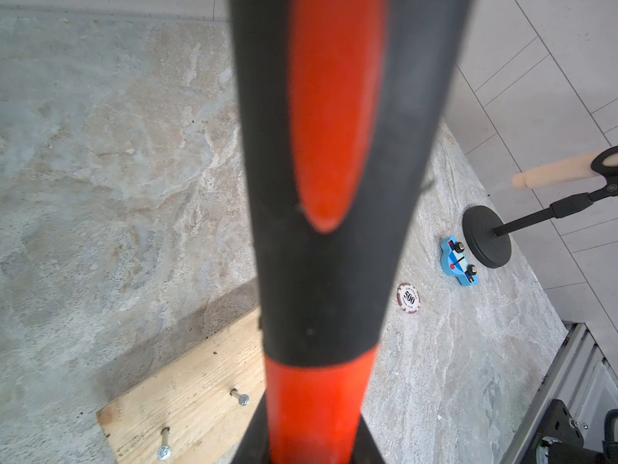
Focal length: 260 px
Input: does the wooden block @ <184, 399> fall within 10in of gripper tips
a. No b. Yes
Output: b
